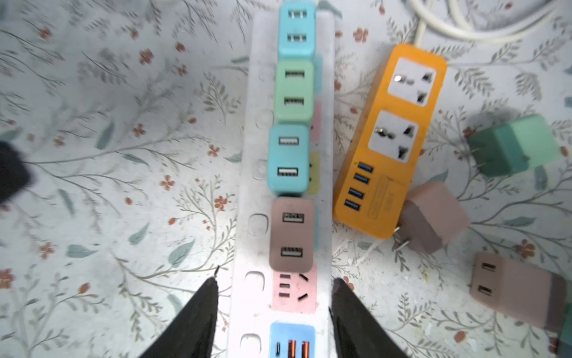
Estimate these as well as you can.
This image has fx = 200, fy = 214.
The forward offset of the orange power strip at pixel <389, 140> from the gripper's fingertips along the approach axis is 101 mm.
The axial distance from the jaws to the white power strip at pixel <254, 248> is 57 mm.
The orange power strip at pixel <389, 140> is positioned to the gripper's right.
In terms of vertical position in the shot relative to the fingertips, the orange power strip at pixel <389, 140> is further up.
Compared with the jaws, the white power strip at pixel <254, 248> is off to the left.
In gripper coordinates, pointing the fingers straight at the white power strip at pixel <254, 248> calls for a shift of 19 mm left and 32 mm down.
